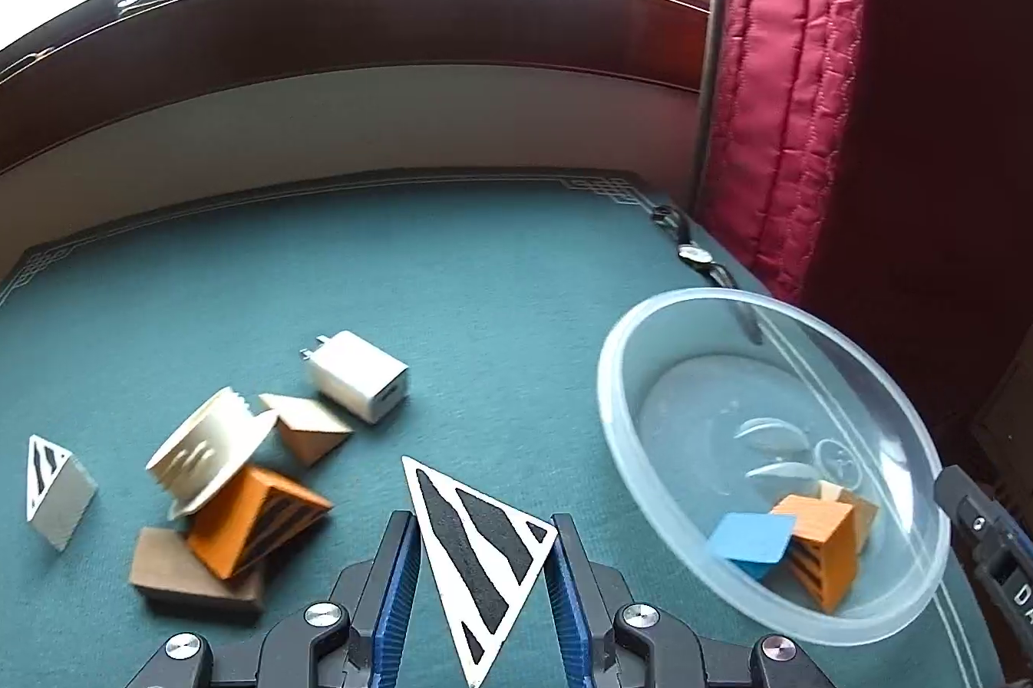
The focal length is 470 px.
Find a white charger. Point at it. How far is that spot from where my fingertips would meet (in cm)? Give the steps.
Where the fingertips would meet: at (476, 525), depth: about 13.1 cm
White charger: at (364, 379), depth: about 21.6 cm
Ahead = object depth - fingertip depth = 21.6 - 13.1 = 8.5 cm
Right of the fingertips: about -5.3 cm
Down from the fingertips: about -4.5 cm
Distance = sqrt(ahead^2 + right^2 + down^2) = sqrt(8.5^2 + (-5.3)^2 + (-4.5)^2) = 11.0 cm
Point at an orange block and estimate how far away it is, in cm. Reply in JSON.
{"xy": [257, 511], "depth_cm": 15.1}
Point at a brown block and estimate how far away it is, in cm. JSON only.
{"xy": [168, 573], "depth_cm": 14.8}
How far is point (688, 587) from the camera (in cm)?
17.5
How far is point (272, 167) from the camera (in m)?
0.416
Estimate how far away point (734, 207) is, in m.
0.382
